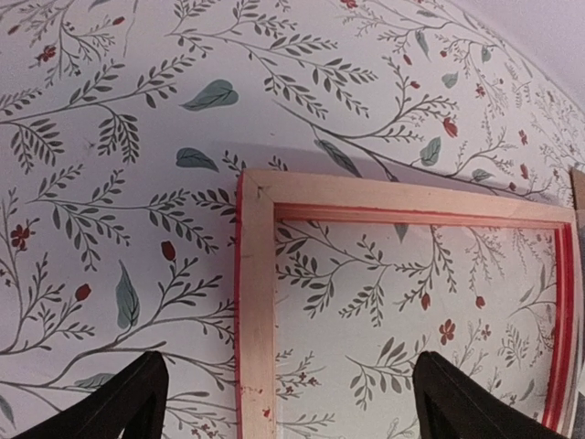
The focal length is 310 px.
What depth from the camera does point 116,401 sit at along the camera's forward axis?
0.062 m

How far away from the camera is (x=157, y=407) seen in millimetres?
83

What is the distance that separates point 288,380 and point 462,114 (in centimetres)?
23.1

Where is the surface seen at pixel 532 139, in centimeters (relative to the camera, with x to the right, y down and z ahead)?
(25.5, -8.0, 25.3)

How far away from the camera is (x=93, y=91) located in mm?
143

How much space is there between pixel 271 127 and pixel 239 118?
1.9cm

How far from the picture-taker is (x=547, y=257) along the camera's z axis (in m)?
0.232

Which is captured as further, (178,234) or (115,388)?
(178,234)

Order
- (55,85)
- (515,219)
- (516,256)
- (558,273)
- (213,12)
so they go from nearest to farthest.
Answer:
(55,85) → (213,12) → (515,219) → (516,256) → (558,273)

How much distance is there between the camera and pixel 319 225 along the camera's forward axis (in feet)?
0.551

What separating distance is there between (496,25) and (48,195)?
46.8 cm

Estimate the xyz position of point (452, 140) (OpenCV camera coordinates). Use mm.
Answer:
(124, -57, 210)

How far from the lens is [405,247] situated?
182 millimetres

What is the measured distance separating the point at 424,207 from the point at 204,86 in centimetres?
14.1

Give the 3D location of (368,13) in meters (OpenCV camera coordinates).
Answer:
(0.064, -0.163, 0.210)

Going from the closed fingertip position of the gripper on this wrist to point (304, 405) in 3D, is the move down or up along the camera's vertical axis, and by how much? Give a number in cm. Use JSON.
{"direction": "down", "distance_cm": 5.2}

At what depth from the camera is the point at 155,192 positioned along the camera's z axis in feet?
0.480

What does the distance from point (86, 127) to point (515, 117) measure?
14.09 inches

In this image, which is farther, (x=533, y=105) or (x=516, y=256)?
(x=533, y=105)

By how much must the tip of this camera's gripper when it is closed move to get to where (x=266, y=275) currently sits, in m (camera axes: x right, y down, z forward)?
(-0.011, -0.025, 0.043)

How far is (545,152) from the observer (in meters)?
0.259

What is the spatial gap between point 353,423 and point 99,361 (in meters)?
0.146

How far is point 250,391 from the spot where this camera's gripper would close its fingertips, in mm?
47

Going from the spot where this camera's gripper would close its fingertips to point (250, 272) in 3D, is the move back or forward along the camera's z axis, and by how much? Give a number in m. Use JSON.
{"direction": "forward", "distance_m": 0.042}

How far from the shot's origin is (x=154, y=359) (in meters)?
0.087

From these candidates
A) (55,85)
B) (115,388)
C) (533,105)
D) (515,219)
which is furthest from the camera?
(533,105)
